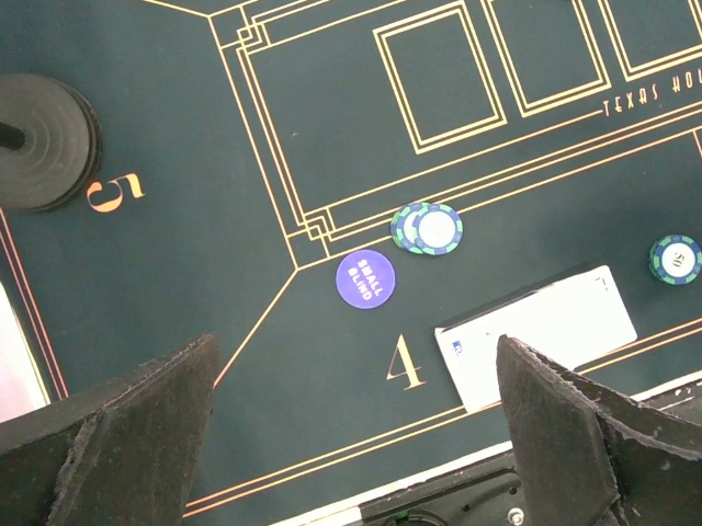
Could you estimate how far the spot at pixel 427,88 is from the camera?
38.0 centimetres
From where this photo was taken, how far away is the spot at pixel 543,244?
37.4 centimetres
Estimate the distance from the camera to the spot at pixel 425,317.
38.0 centimetres
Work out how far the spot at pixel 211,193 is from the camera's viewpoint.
39.0 centimetres
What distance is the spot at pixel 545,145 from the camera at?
37.5 centimetres
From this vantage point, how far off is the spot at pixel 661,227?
36.9 centimetres
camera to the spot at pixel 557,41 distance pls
37.4 centimetres
